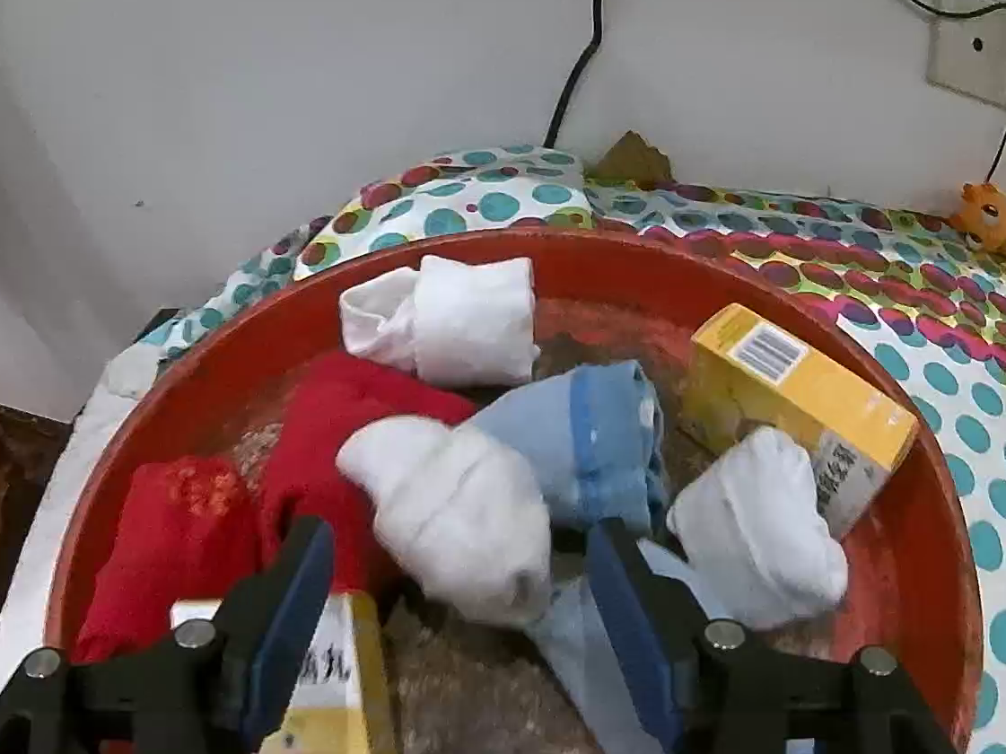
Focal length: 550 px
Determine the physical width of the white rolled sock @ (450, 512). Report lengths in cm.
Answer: 4.3 centimetres
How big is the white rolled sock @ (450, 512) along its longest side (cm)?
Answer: 6.6 centimetres
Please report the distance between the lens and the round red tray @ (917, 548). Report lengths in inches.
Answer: 5.4 inches
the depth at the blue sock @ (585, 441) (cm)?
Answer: 16.3 centimetres
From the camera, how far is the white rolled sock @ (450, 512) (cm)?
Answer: 13.2 centimetres
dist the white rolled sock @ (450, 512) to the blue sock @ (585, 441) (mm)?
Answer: 53 millimetres
